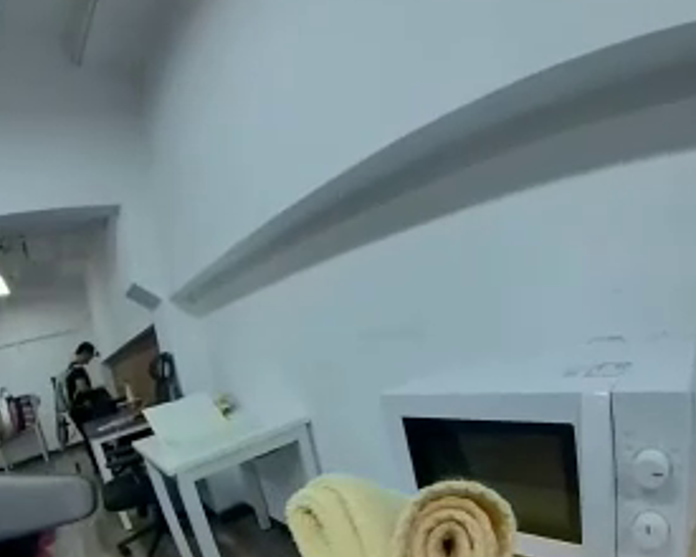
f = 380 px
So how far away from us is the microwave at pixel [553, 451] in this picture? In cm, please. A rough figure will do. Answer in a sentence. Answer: Looking through the camera, the microwave at pixel [553, 451] is about 37cm away.
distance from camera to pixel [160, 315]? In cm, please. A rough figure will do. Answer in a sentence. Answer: Along the camera's viewing axis, pixel [160, 315] is 242cm out.
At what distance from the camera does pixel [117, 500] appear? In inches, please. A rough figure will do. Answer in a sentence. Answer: The distance between the lens and pixel [117, 500] is 75in.
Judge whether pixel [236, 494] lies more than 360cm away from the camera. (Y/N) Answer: N.
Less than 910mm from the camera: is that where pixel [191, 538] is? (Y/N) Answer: N.
